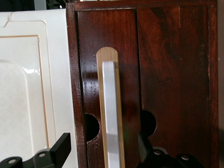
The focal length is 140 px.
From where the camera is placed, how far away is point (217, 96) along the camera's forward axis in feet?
0.612

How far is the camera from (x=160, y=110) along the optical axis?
0.619ft

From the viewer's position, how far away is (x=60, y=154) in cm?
11.9

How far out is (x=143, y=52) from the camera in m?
0.181

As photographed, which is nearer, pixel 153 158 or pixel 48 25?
pixel 153 158

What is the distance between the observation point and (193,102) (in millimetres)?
189

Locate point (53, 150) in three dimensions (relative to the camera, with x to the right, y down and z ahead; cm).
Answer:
(-5.0, 5.4, 11.3)

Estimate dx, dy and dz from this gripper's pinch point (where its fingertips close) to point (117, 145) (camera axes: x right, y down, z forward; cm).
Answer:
(1.7, 1.8, -0.3)

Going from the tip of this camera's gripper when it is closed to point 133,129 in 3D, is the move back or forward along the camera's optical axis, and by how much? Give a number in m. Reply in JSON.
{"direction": "forward", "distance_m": 0.028}

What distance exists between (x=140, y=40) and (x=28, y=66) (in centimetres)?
15.7

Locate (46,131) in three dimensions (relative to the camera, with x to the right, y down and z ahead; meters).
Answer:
(-0.095, 0.065, 0.193)

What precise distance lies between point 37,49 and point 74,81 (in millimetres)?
65

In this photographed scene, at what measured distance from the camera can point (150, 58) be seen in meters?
0.182

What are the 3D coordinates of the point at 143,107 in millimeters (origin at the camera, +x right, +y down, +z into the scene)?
(43, 30, 187)

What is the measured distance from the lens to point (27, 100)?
0.189 meters

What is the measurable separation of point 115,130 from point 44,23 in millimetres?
166

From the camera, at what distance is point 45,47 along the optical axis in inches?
7.17

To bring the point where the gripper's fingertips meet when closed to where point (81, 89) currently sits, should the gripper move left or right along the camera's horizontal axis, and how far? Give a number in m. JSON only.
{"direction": "left", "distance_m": 0.032}

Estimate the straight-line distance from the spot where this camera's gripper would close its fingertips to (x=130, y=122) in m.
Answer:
0.046

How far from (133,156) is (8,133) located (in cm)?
18.2

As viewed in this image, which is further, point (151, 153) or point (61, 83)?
point (61, 83)

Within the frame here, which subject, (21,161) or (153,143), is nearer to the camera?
(21,161)

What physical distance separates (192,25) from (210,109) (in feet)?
0.391

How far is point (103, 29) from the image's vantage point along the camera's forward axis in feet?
0.587

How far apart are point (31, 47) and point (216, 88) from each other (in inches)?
10.18
